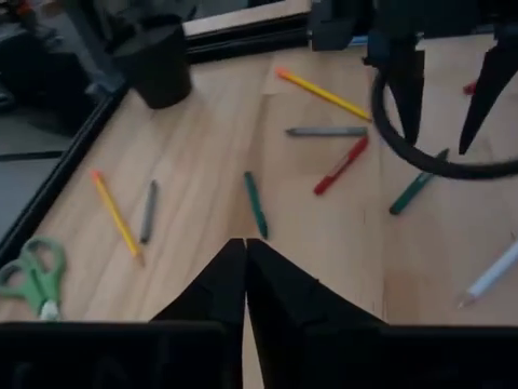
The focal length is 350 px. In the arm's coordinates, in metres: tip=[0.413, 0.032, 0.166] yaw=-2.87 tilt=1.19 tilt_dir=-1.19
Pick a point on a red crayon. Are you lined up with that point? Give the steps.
Red crayon: at (362, 144)
Where the gripper would land if lowered straight down: below the picture
Error right in the picture ≈ 0.097 m
Error up in the picture ≈ 0.229 m
Picture right, in the arm's axes = (cos(yaw), sin(yaw)) = (cos(-2.87), sin(-2.87)) = (-0.963, -0.268)
Picture up, in the arm's axes = (-sin(yaw), cos(yaw)) = (0.268, -0.963)
Move = error right × picture right + error up × picture up = 0.097 × (-0.963, -0.268) + 0.229 × (0.268, -0.963) = (-0.032, -0.247) m
Goal = tip + move = (0.413, 0.032) + (-0.032, -0.247) = (0.381, -0.215) m
Distance to move = √((-0.032)² + (-0.247)²) = 0.249 m
Lined up (within 0.02 m)? 0.249 ≥ 0.02, so no
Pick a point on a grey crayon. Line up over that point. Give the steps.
Grey crayon: at (146, 232)
Where the gripper would land if lowered straight down: below the picture
Error right in the picture ≈ -0.135 m
Error up in the picture ≈ 0.175 m
Picture right, in the arm's axes = (cos(yaw), sin(yaw)) = (cos(-2.87), sin(-2.87)) = (-0.963, -0.268)
Picture up, in the arm's axes = (-sin(yaw), cos(yaw)) = (0.268, -0.963)
Move = error right × picture right + error up × picture up = -0.135 × (-0.963, -0.268) + 0.175 × (0.268, -0.963) = (0.177, -0.132) m
Goal = tip + move = (0.413, 0.032) + (0.177, -0.132) = (0.590, -0.100) m
Distance to move = √(0.177² + (-0.132)²) = 0.221 m
Lined up before moving (within 0.02 m)? 0.221 ≥ 0.02, so no
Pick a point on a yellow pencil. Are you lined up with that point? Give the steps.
Yellow pencil: at (283, 71)
Where the gripper would land if lowered straight down: below the picture
Error right in the picture ≈ 0.044 m
Error up in the picture ≈ 0.412 m
Picture right, in the arm's axes = (cos(yaw), sin(yaw)) = (cos(-2.87), sin(-2.87)) = (-0.963, -0.268)
Picture up, in the arm's axes = (-sin(yaw), cos(yaw)) = (0.268, -0.963)
Move = error right × picture right + error up × picture up = 0.044 × (-0.963, -0.268) + 0.412 × (0.268, -0.963) = (0.068, -0.409) m
Goal = tip + move = (0.413, 0.032) + (0.068, -0.409) = (0.481, -0.377) m
Distance to move = √(0.068² + (-0.409)²) = 0.415 m
Lined up (within 0.02 m)? 0.415 ≥ 0.02, so no
